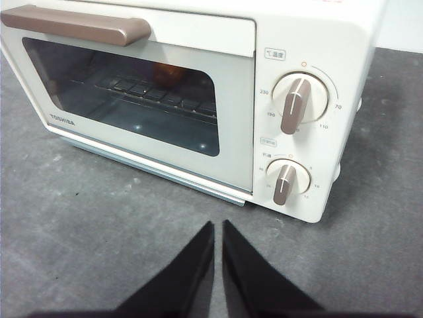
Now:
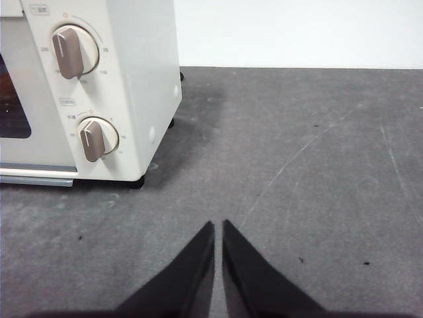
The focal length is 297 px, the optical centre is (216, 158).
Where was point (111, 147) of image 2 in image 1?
[299, 190]
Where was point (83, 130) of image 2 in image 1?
[281, 179]
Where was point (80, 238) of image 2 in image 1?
hidden
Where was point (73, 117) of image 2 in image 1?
[269, 156]
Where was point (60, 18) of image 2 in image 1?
[296, 66]
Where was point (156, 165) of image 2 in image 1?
hidden
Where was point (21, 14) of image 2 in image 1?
[251, 55]
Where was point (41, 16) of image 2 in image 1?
[273, 61]
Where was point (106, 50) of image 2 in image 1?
[339, 107]
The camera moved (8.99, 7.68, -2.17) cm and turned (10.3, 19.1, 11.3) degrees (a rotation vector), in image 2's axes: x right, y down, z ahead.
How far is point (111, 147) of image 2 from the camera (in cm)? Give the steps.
Same point in image 1: (299, 190)
Lens distortion: small
With the camera's turn undone = (299, 190) rotated by (-10.3, -19.1, -11.3) degrees = (209, 236)
Shift in x = 209 − 111 = 98 px
Pixels from centre = 209 − 216 = -7 px
Depth = (focal length × move right − pixels from centre × move ahead) / shift = (297 × 8.99 − (-7) × (-2.17)) / 98 = (2670.03 − 15.19) / 98 = 2654.84 / 98 = 27.1 cm
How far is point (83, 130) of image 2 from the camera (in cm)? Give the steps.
Same point in image 1: (281, 179)
Lens distortion: small
With the camera's turn undone = (281, 179) rotated by (-10.3, -19.1, -11.3) degrees = (190, 230)
Shift in x = 190 − 83 = 107 px
Pixels from centre = 190 − 216 = -26 px
Depth = (focal length × move right − pixels from centre × move ahead) / shift = (297 × 8.99 − (-26) × (-2.17)) / 107 = (2670.03 − 56.42) / 107 = 2613.61 / 107 = 24.4 cm
